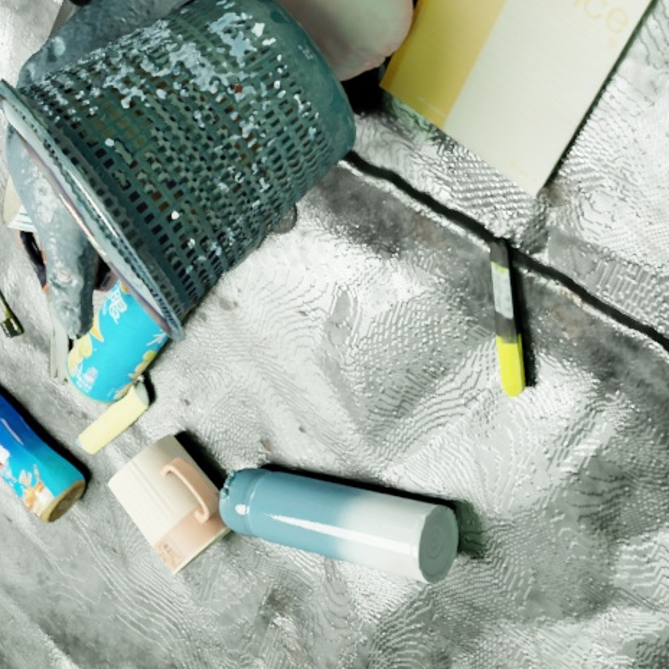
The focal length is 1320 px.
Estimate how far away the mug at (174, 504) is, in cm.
124.2
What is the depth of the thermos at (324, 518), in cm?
114.1
